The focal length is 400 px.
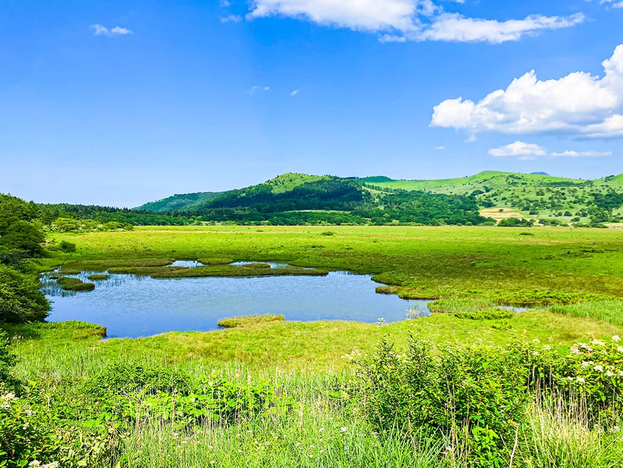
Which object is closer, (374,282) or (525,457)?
(525,457)

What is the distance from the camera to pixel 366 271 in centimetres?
6097

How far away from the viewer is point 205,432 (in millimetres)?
8925

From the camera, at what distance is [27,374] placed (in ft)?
51.1

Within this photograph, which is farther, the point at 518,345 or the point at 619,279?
the point at 619,279

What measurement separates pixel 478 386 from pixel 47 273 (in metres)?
60.9

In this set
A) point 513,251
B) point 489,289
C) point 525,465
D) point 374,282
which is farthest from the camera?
point 513,251

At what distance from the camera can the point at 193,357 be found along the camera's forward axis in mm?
22336

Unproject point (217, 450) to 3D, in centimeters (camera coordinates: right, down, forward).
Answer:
(-192, 437, 797)

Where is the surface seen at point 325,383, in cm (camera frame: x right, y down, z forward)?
(48, 536, 1430)

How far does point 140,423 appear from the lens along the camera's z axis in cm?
993

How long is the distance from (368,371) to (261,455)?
5.03m

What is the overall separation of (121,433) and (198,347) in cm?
1509

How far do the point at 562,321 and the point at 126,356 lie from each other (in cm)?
2865

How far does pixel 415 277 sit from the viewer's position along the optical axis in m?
52.3

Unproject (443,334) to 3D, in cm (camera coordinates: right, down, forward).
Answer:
(845, 647, 2587)

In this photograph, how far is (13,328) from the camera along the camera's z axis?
25683 millimetres

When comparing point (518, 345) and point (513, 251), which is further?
point (513, 251)

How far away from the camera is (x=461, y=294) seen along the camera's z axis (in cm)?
4085

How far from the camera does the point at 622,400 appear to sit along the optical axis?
9.87 metres

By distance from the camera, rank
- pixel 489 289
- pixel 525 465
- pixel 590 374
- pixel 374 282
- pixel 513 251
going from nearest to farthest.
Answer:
pixel 525 465
pixel 590 374
pixel 489 289
pixel 374 282
pixel 513 251

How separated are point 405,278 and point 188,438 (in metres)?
46.2

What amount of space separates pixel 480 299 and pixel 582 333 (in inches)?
519
